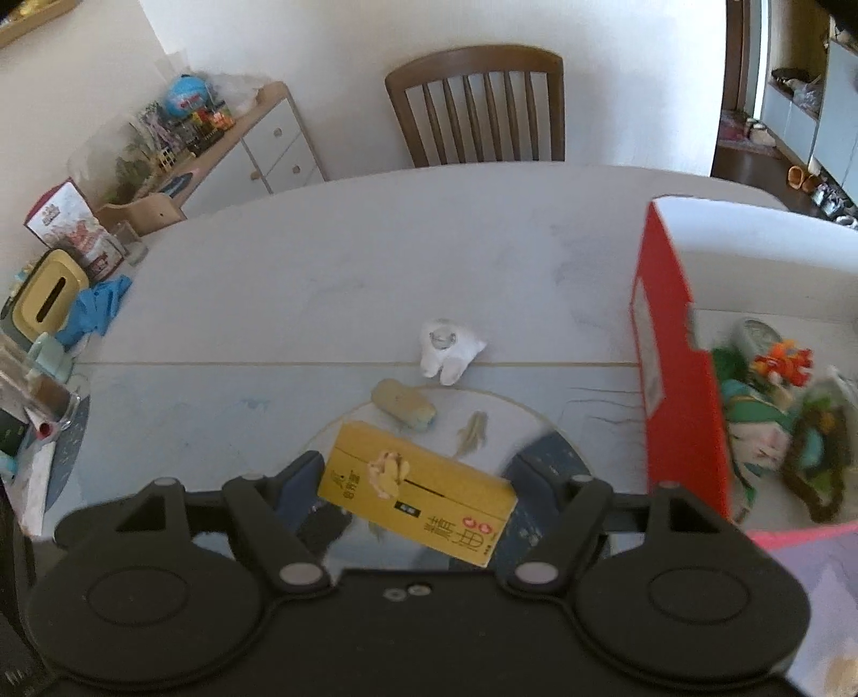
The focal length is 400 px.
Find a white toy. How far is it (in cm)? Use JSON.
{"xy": [448, 349], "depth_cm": 28.8}
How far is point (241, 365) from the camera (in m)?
0.367
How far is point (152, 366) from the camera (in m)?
0.408
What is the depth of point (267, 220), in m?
0.510
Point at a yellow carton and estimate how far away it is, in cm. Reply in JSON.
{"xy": [429, 499], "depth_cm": 12.4}
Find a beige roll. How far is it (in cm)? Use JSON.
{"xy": [402, 405], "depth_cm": 28.5}
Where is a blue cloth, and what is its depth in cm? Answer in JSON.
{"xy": [97, 311], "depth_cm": 49.2}
